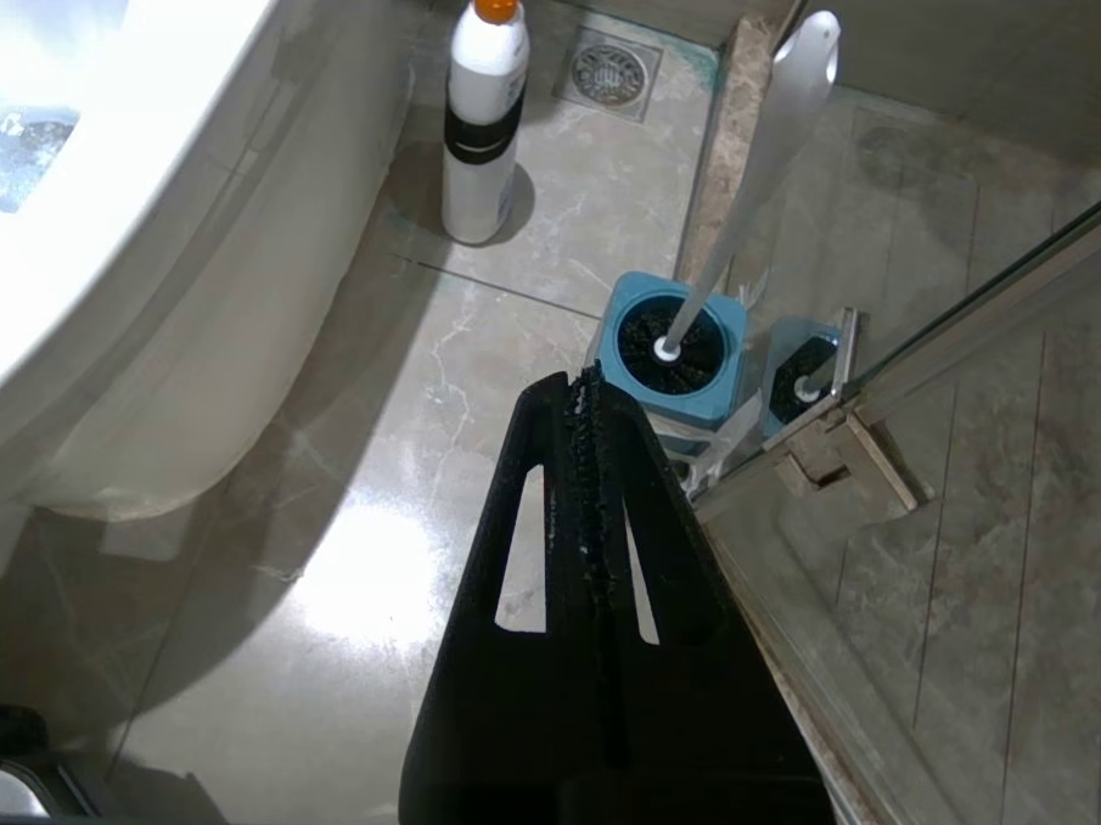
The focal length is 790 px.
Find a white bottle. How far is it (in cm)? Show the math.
Location: (484, 123)
Endpoints: (443, 118), (519, 124)
Span in pixels = √((519 − 443)² + (124 − 118)²) = 76 px
Real span ≈ 5.9 cm
Distance from the camera = focal length × real span / span in pixels = 790 × 5.9 / 76 = 61.3 cm
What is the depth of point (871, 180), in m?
0.81
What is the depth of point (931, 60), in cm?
78.1
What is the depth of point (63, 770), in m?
0.59
